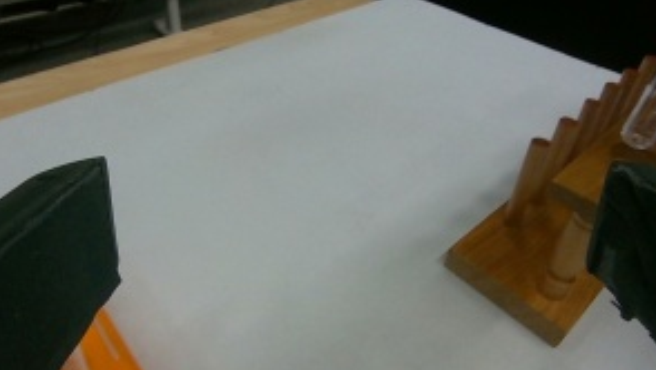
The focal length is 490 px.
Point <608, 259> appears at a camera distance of 8.4cm.
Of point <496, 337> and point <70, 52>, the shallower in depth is point <496, 337>.
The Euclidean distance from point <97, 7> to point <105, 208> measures 228.4cm.
